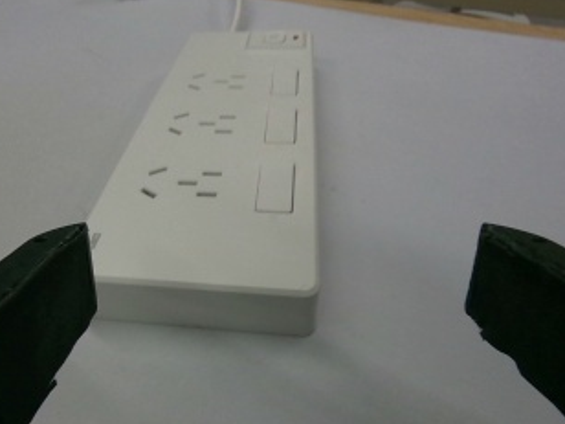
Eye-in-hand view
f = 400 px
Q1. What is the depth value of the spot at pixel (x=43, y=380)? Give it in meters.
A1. Its depth is about 0.067 m.

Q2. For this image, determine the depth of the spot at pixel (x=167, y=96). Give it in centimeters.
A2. Its depth is about 20.9 cm.

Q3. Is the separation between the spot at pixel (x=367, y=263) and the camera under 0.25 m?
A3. yes

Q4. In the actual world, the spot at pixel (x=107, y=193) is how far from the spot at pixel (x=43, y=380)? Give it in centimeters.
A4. Around 9.8 cm, point to point.

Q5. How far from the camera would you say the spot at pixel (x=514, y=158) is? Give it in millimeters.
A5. Depth: 212 mm.

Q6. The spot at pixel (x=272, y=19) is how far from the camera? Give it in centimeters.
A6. That's 35.8 cm.

